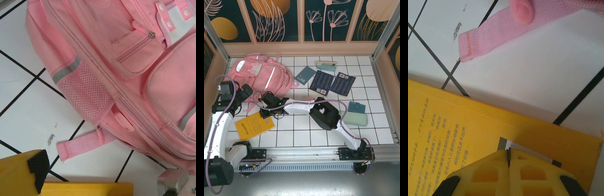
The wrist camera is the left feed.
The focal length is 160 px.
### Give the straight-line distance between the loose pink strap at pixel 80,145 and the tool tip. Tell me briefly.
About 17.4 centimeters.

